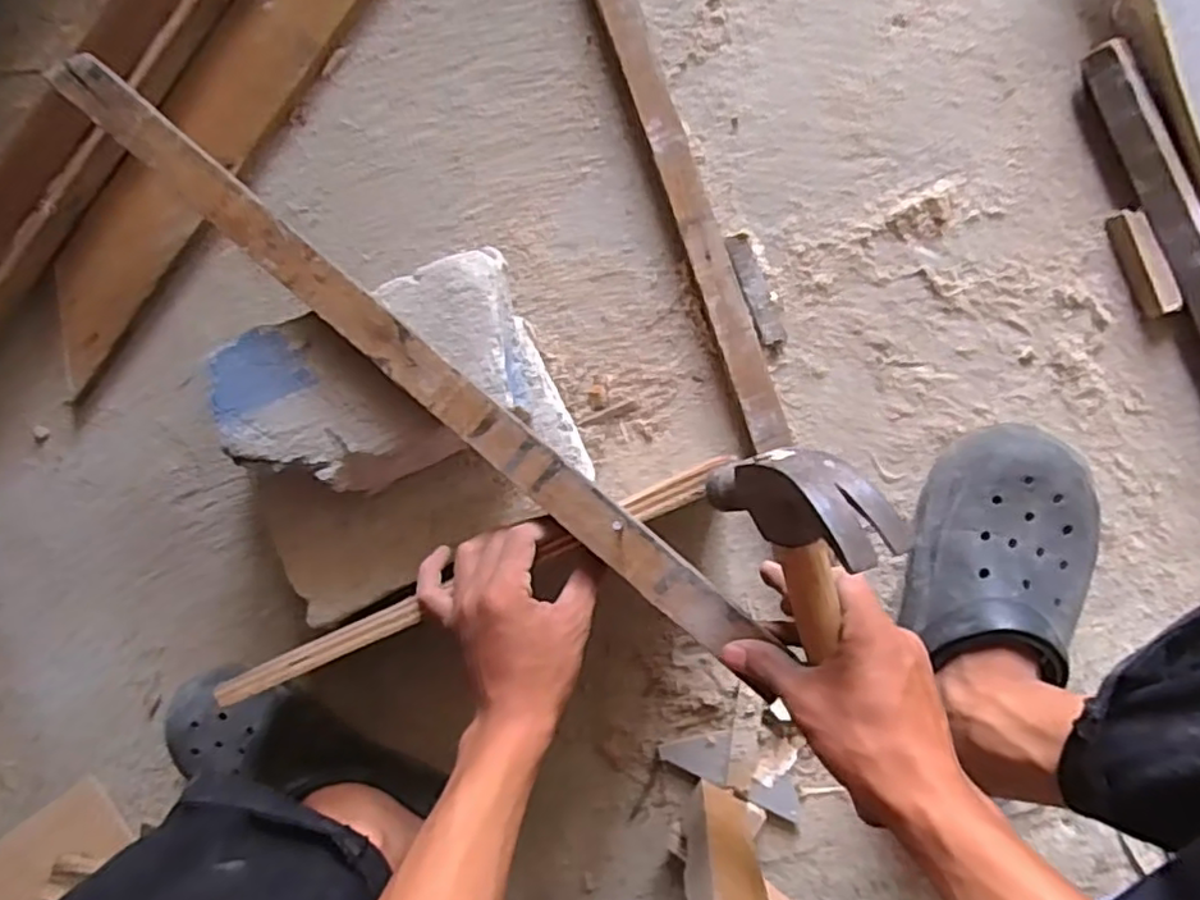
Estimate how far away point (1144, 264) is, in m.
0.534
